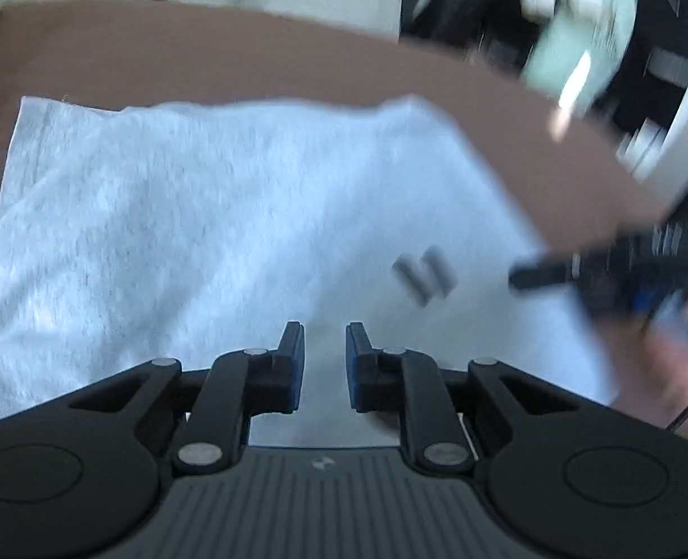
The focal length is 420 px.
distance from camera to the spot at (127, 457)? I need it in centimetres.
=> 5.8 cm
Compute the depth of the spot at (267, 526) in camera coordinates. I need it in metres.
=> 0.049 m
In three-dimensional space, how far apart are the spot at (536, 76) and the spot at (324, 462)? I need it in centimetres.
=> 123.8 cm
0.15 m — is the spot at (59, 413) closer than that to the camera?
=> Yes
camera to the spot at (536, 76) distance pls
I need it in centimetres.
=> 99.4 cm
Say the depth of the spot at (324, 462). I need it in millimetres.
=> 63 mm
